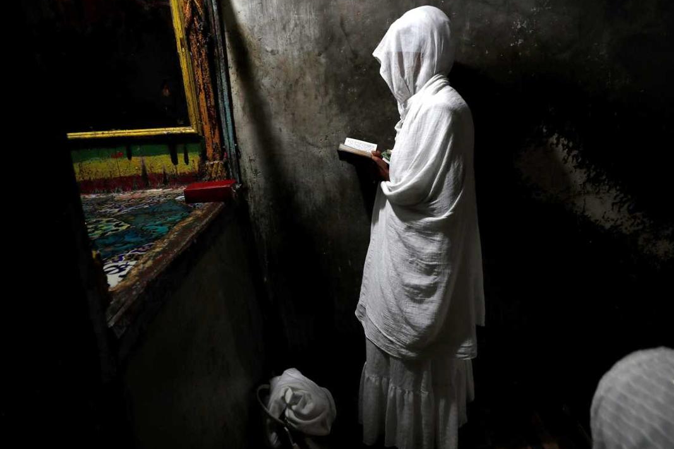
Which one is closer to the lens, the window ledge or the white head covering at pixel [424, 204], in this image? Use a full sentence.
Of the window ledge and the white head covering at pixel [424, 204], nearest the camera position is the window ledge.
